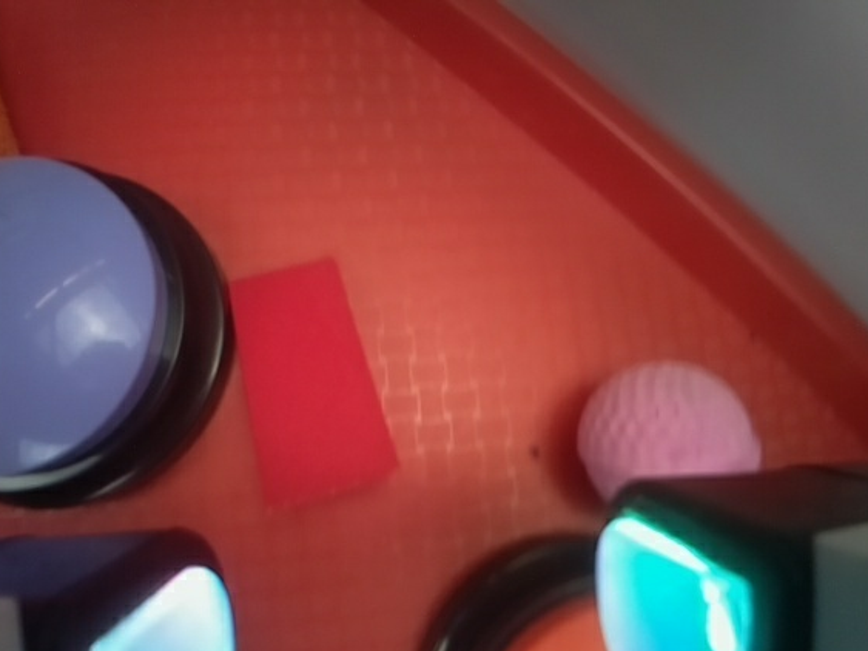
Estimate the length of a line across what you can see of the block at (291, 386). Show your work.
Real size ~ 2.9 cm
Edge pixels: (247, 397), (368, 368)
Size in pixels = sqrt((368 - 247)**2 + (397 - 368)**2) = 124 px
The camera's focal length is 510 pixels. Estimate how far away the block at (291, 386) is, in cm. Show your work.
Distance from the camera = focal length * real size / size in pixels = 510 * 2.9 / 124 = 11.9 cm
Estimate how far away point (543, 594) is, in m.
0.113
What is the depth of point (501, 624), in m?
0.111
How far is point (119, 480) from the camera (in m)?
0.116
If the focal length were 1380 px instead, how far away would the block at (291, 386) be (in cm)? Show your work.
Distance from the camera = focal length * real size / size in pixels = 1380 * 2.9 / 124 = 32.3 cm
